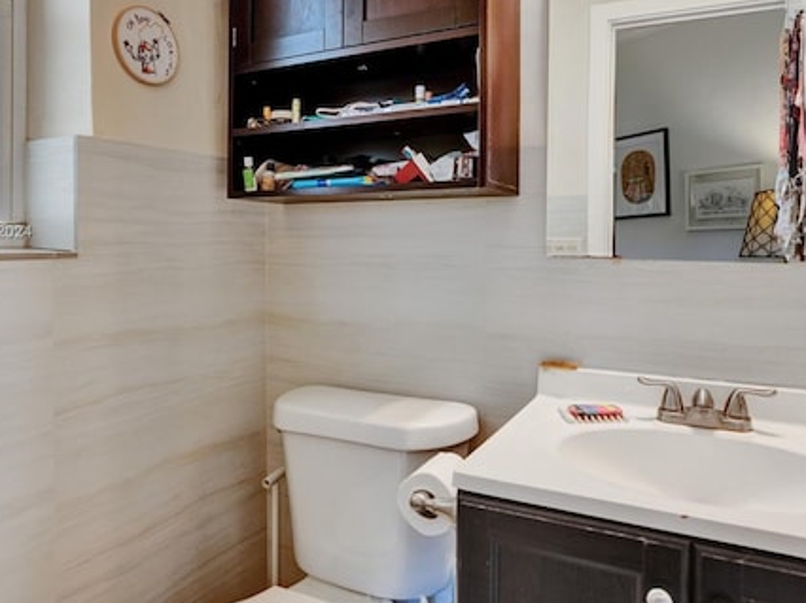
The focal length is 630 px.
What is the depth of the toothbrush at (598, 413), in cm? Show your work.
Opposite edges: (566, 413), (623, 413)
True size parallel to the image plane: about 10.6 cm
Size in the image = 623 - 566 = 57 px
Distance from the camera = focal length * true size / size in the image = 630 * 10.6 / 57 = 117.2 cm
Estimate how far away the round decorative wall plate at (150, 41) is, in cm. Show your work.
Opposite edges: (145, 6), (146, 85)
True size parallel to the image plane: about 17.2 cm
Size in the image = sqrt((146 - 145)^2 + (85 - 6)^2) = 79 px
Distance from the camera = focal length * true size / size in the image = 630 * 17.2 / 79 = 137.2 cm
